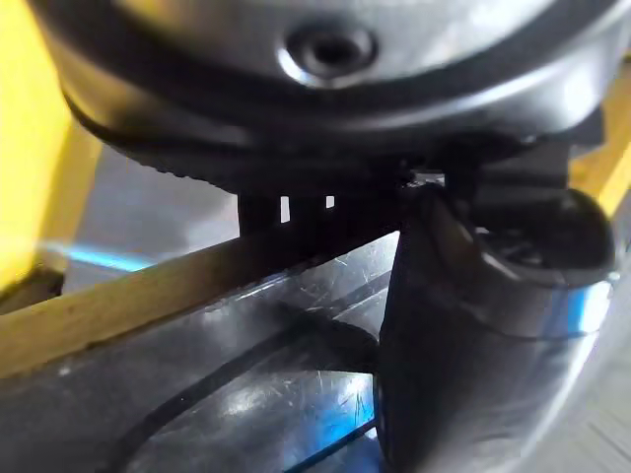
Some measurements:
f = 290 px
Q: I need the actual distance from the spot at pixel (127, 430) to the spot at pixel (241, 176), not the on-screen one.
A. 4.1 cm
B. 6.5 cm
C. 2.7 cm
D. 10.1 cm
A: B
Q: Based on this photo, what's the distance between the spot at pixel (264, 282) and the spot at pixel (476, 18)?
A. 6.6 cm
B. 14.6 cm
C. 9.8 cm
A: A
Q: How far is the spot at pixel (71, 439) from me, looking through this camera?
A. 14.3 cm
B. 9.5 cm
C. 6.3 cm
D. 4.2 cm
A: C
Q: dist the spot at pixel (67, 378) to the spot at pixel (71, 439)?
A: 1.5 cm.
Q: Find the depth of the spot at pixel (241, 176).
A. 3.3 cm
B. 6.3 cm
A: B
